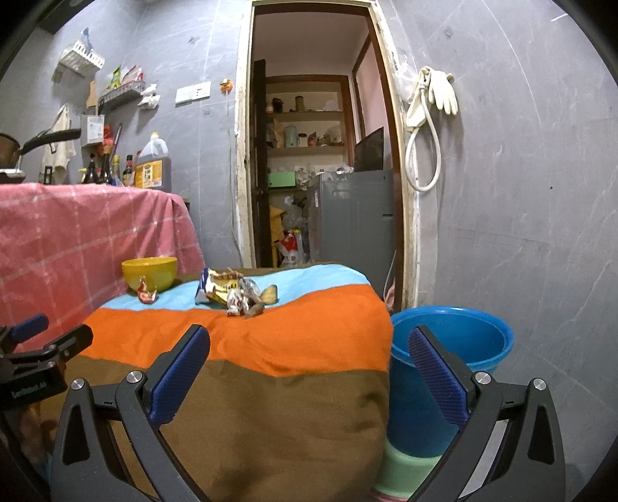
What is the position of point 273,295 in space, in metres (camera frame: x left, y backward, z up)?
(0.054, -0.379, -0.061)

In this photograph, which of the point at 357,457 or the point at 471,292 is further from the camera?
the point at 471,292

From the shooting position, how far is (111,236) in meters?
0.40

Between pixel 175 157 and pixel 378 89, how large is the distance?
1.47 m

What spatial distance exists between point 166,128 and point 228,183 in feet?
1.41

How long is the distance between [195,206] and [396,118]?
0.97 metres

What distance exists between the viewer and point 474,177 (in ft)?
2.13

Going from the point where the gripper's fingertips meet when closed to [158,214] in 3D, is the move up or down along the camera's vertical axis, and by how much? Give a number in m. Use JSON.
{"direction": "up", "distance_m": 0.166}

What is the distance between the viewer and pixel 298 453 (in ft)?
0.45

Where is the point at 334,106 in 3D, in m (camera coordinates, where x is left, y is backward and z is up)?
(-0.281, -2.022, 1.505)

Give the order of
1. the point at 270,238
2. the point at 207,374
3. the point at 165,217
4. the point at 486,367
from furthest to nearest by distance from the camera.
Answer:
the point at 270,238 > the point at 165,217 > the point at 486,367 > the point at 207,374

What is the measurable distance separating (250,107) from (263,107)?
3.107 ft

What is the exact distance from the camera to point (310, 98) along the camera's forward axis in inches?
80.05

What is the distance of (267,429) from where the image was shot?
0.517 feet

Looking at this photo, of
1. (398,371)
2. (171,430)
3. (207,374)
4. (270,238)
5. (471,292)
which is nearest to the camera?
(171,430)

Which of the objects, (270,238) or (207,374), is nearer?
(207,374)

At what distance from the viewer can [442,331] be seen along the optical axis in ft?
1.58

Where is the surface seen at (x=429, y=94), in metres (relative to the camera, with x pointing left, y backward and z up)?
(-0.464, -0.647, 0.615)

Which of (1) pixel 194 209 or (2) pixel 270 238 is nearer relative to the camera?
(1) pixel 194 209

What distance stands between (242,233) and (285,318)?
70.7 cm

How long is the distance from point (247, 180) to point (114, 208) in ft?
1.91

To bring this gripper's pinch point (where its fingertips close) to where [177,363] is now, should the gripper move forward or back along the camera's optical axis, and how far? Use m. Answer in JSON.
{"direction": "back", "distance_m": 0.053}

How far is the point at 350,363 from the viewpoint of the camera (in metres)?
0.22

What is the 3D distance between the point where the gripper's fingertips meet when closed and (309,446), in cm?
11.8

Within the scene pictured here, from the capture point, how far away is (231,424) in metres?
0.15

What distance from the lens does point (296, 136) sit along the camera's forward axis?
2.09 m

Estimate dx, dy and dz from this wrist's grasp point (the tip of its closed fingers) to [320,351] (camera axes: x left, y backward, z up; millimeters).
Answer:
(-13, -108, -62)
